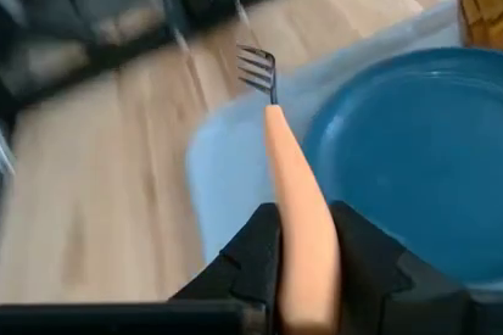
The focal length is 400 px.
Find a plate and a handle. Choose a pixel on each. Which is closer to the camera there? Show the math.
Plate: pixel (457, 143), depth ≈ 37.4 cm
Handle: pixel (308, 291), depth ≈ 7.1 cm
Depths: 7.1 < 37.4
Closer to the camera: handle
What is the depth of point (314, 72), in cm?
47.3
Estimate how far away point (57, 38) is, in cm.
59.5
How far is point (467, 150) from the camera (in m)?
0.367
